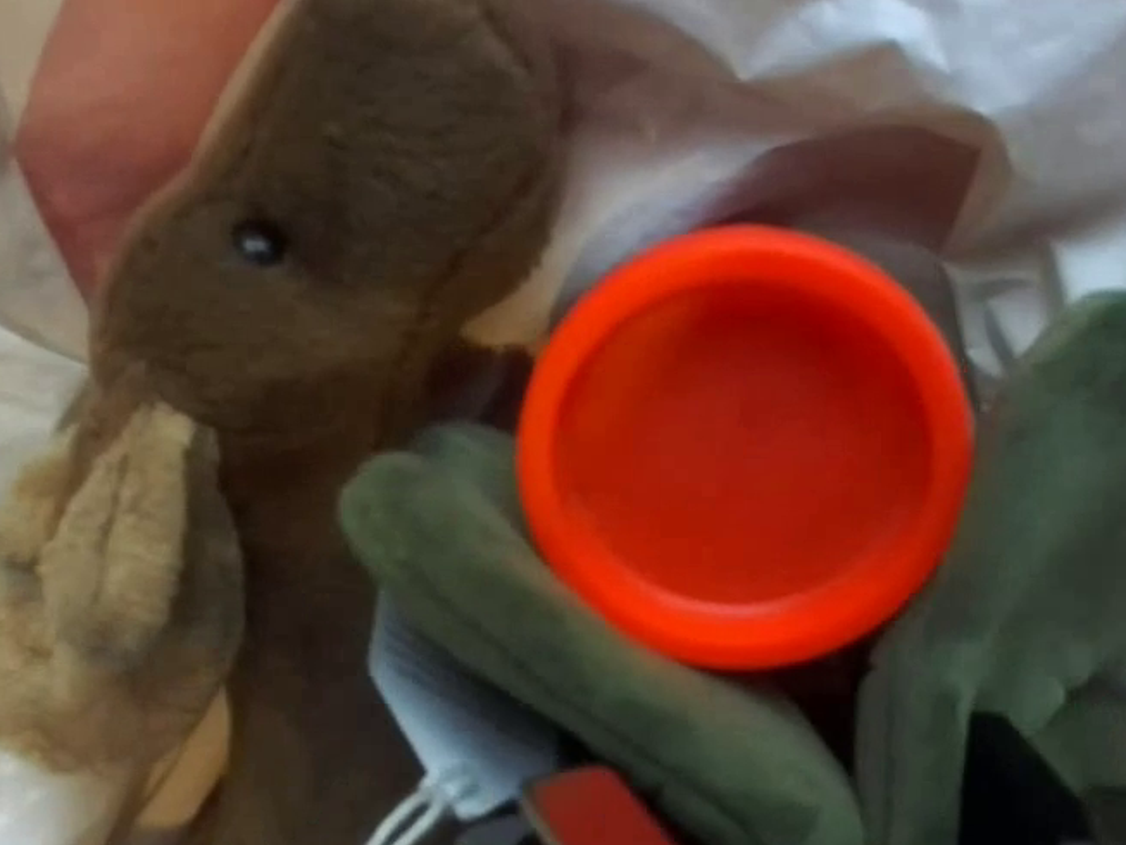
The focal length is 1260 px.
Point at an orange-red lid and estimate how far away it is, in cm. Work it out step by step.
Position in the image: (745, 423)
Edge pixels: (591, 291), (903, 604)
Span in the image = √((903 − 591)² + (604 − 291)²) = 442 px
Actual span ≈ 4.7 cm
Depth = focal length × actual span / span in the image = 1260 × 4.7 / 442 = 13.4 cm
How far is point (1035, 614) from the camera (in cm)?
13.7
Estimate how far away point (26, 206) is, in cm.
17.0
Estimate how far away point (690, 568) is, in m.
0.141
